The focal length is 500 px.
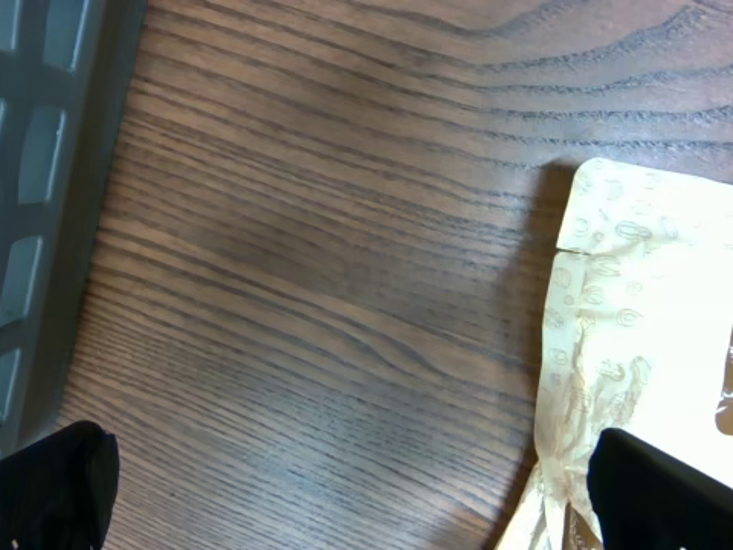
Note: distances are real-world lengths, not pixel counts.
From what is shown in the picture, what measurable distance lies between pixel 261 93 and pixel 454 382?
0.395ft

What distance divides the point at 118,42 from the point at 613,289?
167mm

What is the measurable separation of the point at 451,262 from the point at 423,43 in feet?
0.23

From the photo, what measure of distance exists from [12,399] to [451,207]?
15.2cm

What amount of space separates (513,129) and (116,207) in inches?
5.67

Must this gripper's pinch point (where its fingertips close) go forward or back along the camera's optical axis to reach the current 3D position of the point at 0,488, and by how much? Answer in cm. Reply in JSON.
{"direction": "back", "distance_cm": 2.9}

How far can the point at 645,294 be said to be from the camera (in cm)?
12.9

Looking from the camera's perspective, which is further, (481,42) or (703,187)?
(481,42)

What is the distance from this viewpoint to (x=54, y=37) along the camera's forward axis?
11.8 cm

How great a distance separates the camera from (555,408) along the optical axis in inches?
5.76

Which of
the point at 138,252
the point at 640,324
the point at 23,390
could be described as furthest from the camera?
the point at 138,252

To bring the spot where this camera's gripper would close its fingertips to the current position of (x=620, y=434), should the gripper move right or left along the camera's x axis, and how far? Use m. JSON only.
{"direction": "right", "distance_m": 0.050}

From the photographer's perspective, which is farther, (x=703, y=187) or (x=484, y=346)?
(x=484, y=346)

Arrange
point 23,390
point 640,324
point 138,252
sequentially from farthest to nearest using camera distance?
point 138,252, point 23,390, point 640,324

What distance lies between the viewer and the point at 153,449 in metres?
0.20

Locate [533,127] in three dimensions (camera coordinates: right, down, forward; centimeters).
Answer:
(5.3, -4.7, 15.9)

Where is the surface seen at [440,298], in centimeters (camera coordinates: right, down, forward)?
(2.5, 0.8, 17.2)

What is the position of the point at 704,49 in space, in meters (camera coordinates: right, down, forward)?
(0.100, -0.067, 0.150)

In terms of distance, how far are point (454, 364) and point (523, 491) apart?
0.05 meters

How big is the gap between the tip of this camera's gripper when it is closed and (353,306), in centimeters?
8.5

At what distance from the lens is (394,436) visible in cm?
18.3

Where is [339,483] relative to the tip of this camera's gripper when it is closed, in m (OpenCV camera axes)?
(-0.005, 0.046, 0.094)

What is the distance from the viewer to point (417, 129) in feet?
0.54

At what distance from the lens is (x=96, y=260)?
187 millimetres

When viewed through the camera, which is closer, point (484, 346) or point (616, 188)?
point (616, 188)

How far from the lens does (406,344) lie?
17.6 cm

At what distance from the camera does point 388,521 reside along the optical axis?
0.19 meters
